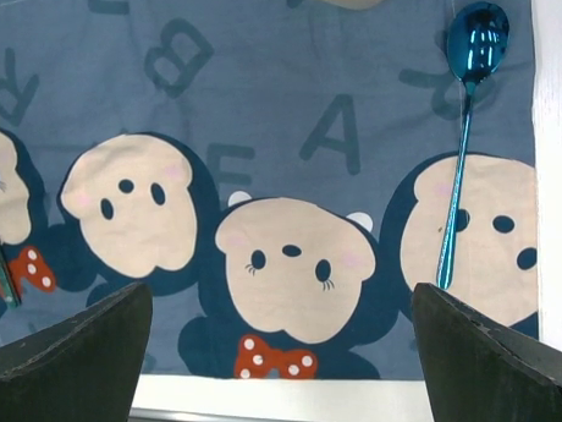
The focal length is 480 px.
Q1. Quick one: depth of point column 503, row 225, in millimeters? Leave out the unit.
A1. 354

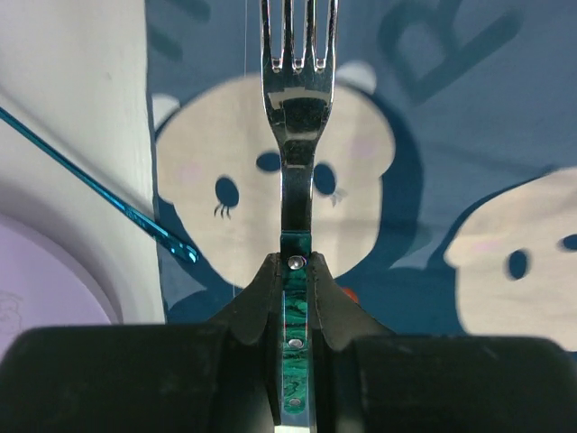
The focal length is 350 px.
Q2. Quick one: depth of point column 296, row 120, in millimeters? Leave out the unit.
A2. 120

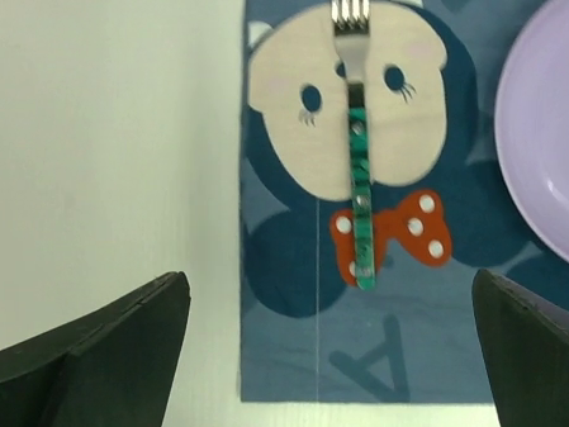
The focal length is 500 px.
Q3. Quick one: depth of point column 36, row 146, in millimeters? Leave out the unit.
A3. 334

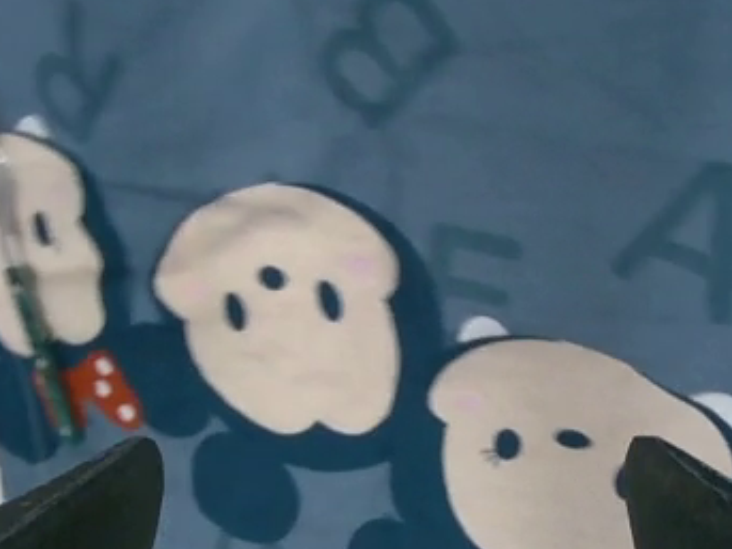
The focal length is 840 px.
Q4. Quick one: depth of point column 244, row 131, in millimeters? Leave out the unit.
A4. 392

